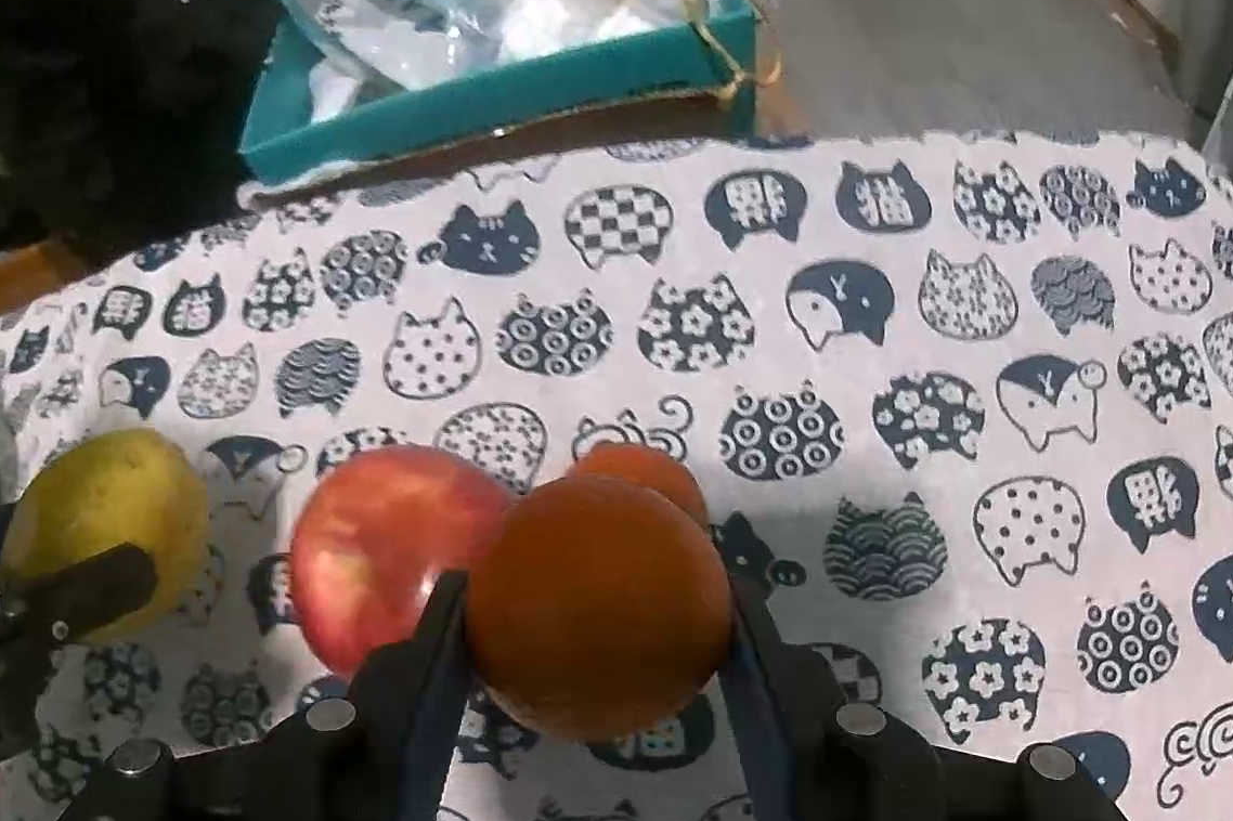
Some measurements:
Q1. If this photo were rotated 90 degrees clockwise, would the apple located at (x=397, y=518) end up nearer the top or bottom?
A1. top

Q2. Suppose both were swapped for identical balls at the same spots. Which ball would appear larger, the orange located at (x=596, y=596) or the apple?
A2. the orange

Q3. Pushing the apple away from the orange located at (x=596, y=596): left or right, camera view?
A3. left

